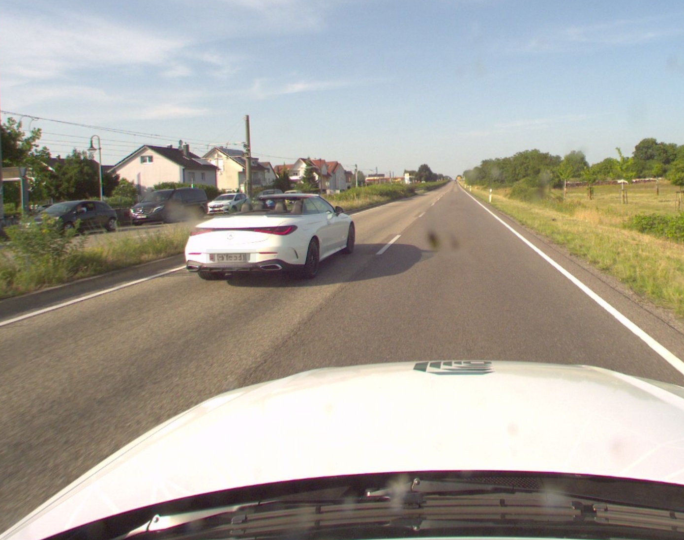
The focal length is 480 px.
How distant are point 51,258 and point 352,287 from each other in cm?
489

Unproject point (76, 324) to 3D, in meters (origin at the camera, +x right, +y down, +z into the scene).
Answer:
(-2.91, 0.54, 6.44)

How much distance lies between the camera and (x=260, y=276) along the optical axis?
655 cm

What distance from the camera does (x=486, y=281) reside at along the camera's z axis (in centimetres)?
724

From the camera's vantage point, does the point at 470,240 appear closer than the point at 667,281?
No

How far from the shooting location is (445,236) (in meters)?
13.9

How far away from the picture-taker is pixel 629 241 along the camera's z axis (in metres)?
11.2

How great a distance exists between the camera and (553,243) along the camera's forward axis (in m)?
11.4

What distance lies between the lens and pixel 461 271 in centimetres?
828

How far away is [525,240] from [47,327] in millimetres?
9936

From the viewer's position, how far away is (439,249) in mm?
11081

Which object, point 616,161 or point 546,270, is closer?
point 546,270

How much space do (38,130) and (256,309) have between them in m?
73.4

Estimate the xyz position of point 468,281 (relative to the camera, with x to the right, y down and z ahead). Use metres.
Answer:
(2.01, 0.20, 7.45)

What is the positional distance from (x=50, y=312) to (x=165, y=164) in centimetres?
7601

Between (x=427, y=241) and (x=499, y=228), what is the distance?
3.88 m

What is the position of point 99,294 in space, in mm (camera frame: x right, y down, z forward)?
(-3417, 260, 8136)

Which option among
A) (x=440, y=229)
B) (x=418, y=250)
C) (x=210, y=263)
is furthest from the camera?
(x=440, y=229)

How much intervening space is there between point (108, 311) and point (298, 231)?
2.52 m

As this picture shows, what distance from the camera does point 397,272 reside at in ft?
28.0

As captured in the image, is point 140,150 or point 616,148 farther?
point 140,150

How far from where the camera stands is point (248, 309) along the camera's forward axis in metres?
6.63

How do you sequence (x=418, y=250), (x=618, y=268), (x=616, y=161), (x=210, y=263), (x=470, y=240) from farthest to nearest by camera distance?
(x=616, y=161) → (x=470, y=240) → (x=418, y=250) → (x=618, y=268) → (x=210, y=263)
